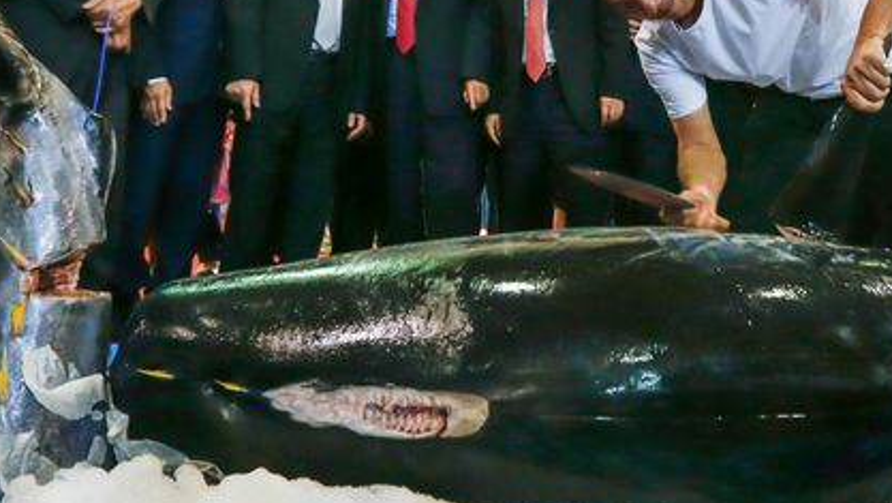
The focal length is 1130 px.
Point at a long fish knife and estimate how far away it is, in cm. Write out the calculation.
Position in the image: (632, 189)
Endpoints: (570, 168), (691, 208)
Span in pixels = √((691 - 570)² + (208 - 168)²) = 127 px
Real span ≈ 24.1 cm
Distance = focal length × real span / span in pixels = 1130 × 24.1 / 127 = 214.4 cm
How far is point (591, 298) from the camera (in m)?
1.423
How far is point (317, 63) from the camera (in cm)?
456.2
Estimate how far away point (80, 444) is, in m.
1.344
